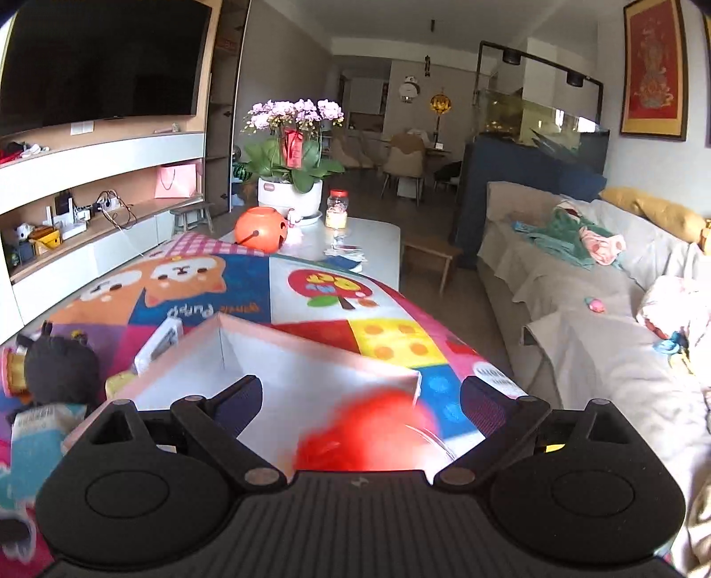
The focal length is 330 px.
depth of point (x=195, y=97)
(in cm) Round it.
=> roughly 190 centimetres
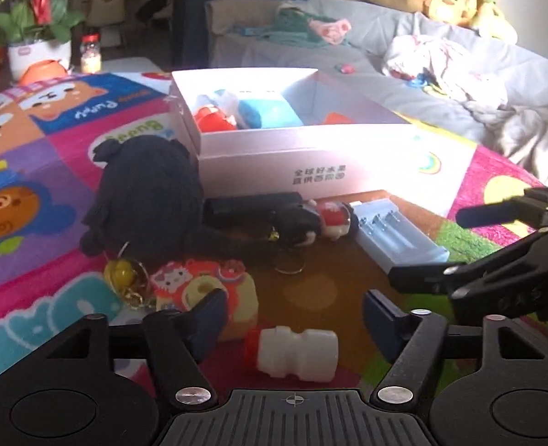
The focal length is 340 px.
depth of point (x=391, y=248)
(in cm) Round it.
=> roughly 24 centimetres
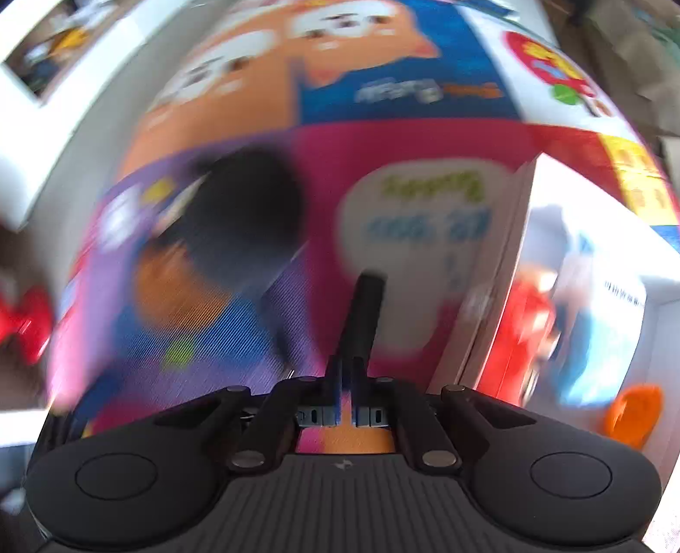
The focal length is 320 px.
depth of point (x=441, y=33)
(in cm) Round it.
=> roughly 24 centimetres
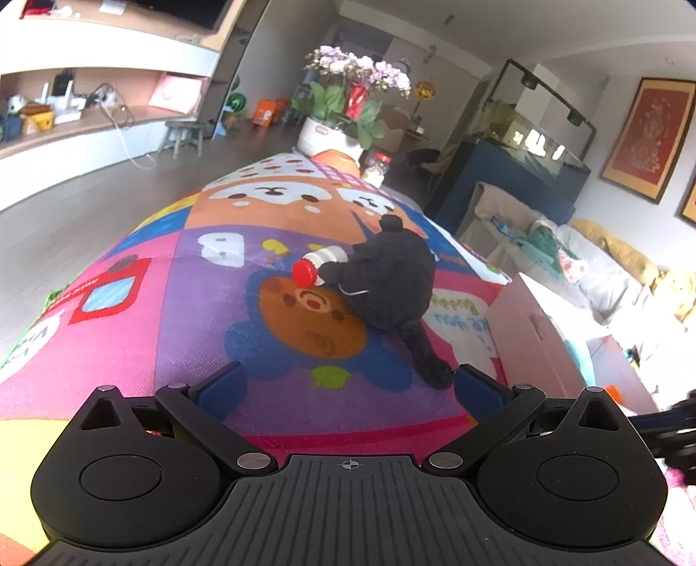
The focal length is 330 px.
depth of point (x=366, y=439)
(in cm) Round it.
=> roughly 16 centimetres
